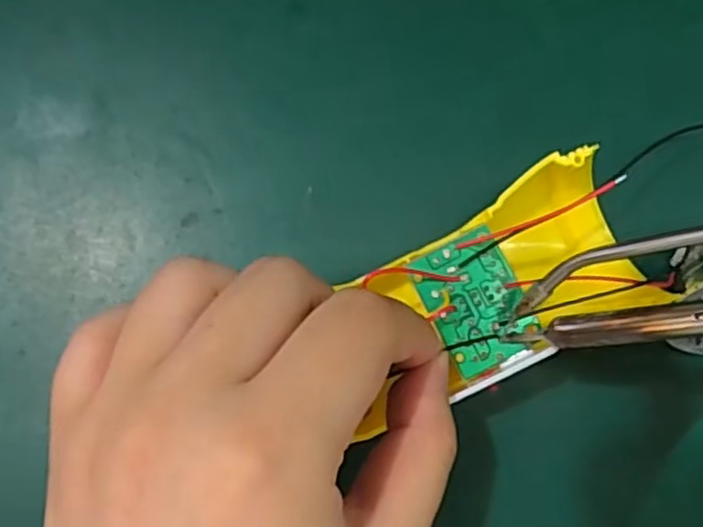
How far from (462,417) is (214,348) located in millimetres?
99

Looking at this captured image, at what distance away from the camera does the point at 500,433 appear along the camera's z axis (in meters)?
0.210

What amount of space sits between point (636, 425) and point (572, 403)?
2.0 cm

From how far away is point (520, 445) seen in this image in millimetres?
210

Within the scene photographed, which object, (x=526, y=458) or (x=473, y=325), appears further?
(x=526, y=458)

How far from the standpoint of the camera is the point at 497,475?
209mm

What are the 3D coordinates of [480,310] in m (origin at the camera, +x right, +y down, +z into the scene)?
(0.035, 0.013, 0.188)

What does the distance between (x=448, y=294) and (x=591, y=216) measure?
0.197ft

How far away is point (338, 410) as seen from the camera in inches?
5.11

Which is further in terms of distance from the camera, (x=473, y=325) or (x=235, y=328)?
(x=473, y=325)

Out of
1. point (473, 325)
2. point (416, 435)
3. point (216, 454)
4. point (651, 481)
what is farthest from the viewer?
point (651, 481)

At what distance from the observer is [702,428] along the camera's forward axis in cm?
21.0

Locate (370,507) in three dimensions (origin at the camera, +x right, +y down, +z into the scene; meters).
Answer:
(0.004, 0.052, 0.148)

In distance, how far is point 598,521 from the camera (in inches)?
8.15

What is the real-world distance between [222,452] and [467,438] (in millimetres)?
107

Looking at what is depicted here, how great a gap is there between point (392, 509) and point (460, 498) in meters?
0.067

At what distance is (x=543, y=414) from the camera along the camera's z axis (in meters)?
0.212

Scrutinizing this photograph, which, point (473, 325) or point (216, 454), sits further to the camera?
point (473, 325)

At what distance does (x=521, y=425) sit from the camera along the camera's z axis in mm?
211

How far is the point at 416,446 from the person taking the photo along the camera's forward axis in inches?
6.23

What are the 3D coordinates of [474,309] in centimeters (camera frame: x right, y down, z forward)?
(3.3, 1.3, 18.9)

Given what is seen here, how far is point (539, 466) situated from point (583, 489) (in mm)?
15

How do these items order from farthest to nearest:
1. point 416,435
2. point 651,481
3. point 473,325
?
point 651,481
point 473,325
point 416,435
